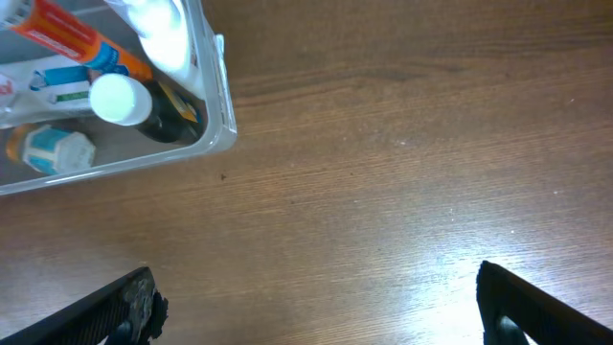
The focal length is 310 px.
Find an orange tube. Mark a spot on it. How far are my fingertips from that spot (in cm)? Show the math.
Where the fingertips would meet: pixel (303, 285), depth ≈ 9.5 cm
Orange tube: pixel (36, 19), depth ≈ 17.7 cm
Ahead = object depth - fingertip depth = 17.7 - 9.5 = 8.2 cm
Right of the fingertips ≈ -15.3 cm
Down from the fingertips ≈ -12.2 cm
Distance = sqrt(ahead^2 + right^2 + down^2) = sqrt(8.2^2 + (-15.3)^2 + (-12.2)^2) = 21.2 cm
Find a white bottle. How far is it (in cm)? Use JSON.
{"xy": [156, 17], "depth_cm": 18.1}
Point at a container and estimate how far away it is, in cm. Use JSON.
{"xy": [111, 137], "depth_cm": 30.4}
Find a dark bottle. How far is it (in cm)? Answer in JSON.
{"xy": [130, 103], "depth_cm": 18.6}
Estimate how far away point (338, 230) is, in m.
0.301
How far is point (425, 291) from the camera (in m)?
0.300
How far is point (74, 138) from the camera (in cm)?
27.5
